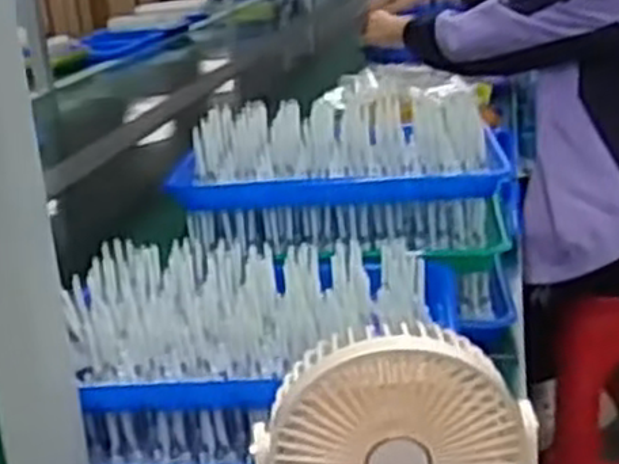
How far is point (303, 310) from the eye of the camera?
0.73 meters

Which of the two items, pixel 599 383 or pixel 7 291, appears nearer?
pixel 7 291

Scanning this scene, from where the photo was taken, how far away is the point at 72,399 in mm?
654

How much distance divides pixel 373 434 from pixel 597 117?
45.89 inches

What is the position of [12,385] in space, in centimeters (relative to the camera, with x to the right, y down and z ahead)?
(-18.9, 9.8, 62.5)

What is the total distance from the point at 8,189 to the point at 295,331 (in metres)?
0.23

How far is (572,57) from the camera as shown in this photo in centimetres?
163.5

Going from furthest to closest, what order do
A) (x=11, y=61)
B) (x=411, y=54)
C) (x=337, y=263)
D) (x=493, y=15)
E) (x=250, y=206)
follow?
(x=411, y=54) → (x=493, y=15) → (x=250, y=206) → (x=337, y=263) → (x=11, y=61)

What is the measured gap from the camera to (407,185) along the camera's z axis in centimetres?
92.7

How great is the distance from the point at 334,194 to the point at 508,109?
94.4 centimetres

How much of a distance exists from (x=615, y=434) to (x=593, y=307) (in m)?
0.23

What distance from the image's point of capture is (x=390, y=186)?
934 mm

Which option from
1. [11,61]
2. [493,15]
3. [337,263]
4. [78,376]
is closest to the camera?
[11,61]

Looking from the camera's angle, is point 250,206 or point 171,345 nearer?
point 171,345

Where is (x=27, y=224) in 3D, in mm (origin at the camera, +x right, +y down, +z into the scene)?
(-172, -5, 604)

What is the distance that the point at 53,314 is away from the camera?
634 mm

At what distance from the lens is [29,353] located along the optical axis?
626 millimetres

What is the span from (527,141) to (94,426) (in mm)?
1148

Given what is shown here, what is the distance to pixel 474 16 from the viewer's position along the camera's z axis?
160.9cm

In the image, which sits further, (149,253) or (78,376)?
(149,253)

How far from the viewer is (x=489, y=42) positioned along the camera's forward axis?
5.252 feet

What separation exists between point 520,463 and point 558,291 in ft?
3.68

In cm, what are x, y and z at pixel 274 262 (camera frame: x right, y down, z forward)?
(-2.9, 2.5, 81.5)
